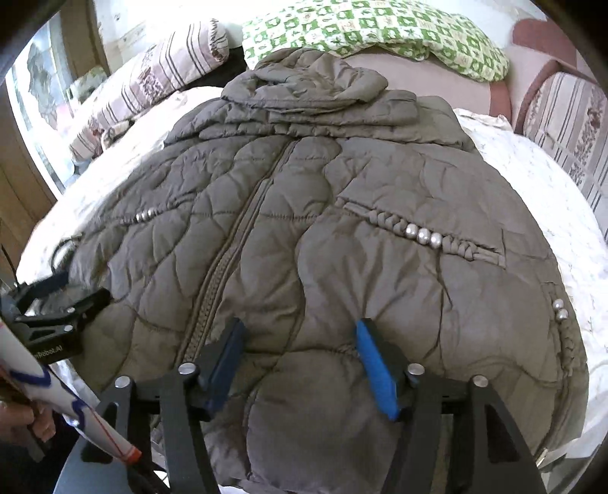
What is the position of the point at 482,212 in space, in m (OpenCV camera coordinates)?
(0.151, -0.042, 0.148)

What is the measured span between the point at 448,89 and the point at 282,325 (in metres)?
0.676

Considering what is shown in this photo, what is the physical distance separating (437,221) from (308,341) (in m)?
0.121

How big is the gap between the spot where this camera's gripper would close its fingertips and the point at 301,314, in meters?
0.018

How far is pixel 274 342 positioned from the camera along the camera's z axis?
107 mm

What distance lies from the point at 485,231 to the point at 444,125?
0.205 metres

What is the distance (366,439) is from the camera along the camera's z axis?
7.2cm

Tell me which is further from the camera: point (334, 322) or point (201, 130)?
point (201, 130)

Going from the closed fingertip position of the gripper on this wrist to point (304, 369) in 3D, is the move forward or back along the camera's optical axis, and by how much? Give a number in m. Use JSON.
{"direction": "back", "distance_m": 0.033}

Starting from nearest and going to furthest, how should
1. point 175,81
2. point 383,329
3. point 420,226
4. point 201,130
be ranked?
point 383,329
point 420,226
point 201,130
point 175,81

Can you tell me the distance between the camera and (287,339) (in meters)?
0.107

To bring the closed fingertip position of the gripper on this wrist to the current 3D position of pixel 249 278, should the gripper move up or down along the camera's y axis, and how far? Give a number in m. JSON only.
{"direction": "up", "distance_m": 0.028}

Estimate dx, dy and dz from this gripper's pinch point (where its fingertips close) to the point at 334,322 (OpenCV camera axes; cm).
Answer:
(1.5, -0.8, -2.0)

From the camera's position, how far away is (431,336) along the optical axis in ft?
0.323

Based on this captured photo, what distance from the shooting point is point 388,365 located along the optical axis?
0.073 m

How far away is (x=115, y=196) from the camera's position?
22.8 centimetres

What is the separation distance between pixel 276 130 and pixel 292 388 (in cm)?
29.9

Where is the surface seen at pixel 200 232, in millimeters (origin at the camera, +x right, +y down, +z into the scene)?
(-73, -22, 159)

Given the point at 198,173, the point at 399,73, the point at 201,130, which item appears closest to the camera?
the point at 198,173

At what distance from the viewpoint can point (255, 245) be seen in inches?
5.77

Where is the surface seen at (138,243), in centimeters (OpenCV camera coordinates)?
(-13.8, -1.7, 16.5)

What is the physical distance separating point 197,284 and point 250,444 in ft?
0.306

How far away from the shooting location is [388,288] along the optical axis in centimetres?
11.7

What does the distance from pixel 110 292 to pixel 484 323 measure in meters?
0.257

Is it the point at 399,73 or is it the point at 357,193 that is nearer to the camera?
the point at 357,193

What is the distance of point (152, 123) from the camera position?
528 millimetres

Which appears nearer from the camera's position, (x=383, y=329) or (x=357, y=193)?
(x=383, y=329)
